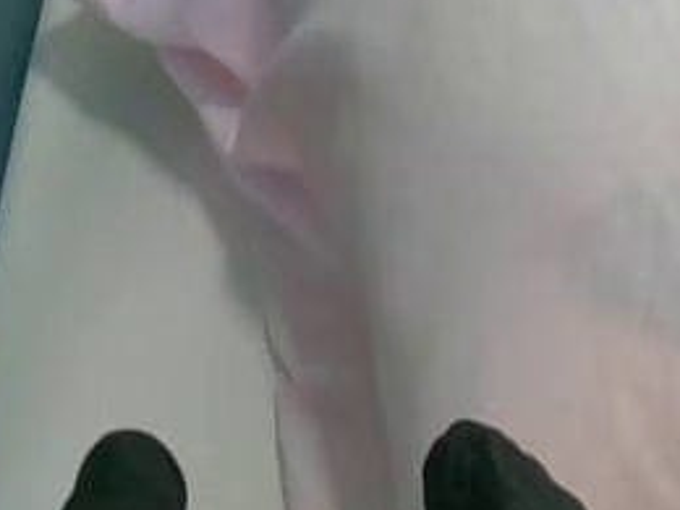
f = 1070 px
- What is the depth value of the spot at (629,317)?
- approximately 8.1 inches
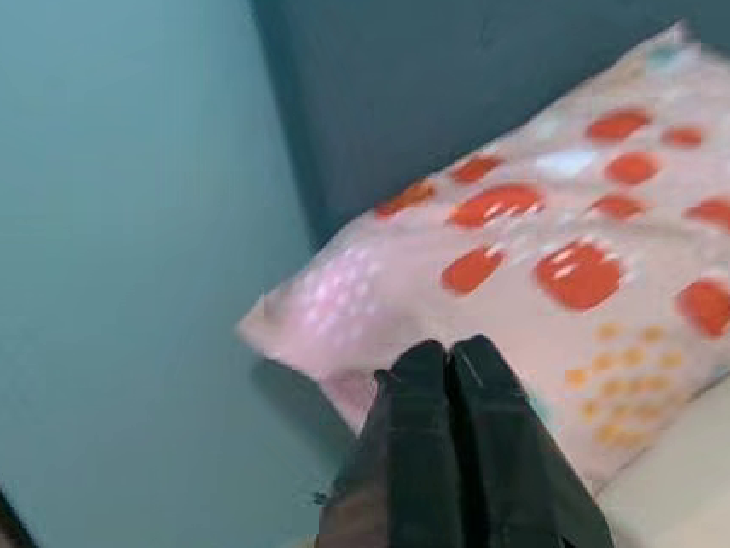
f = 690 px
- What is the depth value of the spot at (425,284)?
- approximately 23.7 inches
